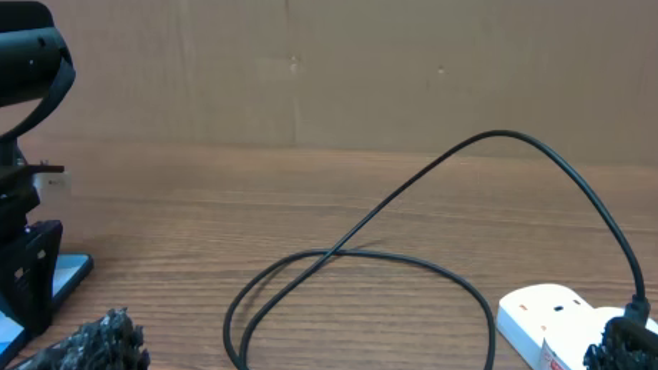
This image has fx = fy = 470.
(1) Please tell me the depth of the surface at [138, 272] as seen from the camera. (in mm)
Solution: roughly 422 mm
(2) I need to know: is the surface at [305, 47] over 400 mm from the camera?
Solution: yes
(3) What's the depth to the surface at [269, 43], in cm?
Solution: roughly 60.2 cm
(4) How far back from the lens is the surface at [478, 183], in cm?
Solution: roughly 53.8 cm
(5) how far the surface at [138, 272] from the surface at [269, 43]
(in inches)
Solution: roughly 12.9 in
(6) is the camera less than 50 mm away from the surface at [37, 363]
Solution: no
